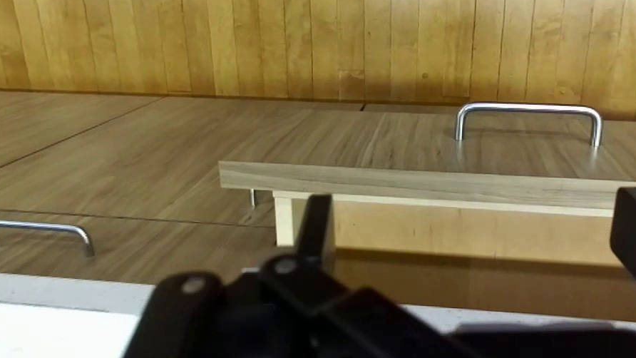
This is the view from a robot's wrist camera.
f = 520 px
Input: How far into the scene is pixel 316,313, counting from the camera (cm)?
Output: 9.6 centimeters
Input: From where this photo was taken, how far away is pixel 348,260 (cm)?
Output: 49.7 centimeters
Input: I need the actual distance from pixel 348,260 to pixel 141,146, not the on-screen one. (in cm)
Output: 46.0 centimeters
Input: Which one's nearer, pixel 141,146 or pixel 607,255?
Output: pixel 607,255
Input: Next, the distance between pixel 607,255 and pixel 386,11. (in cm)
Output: 77.0 centimeters
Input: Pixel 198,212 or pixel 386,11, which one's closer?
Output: pixel 198,212
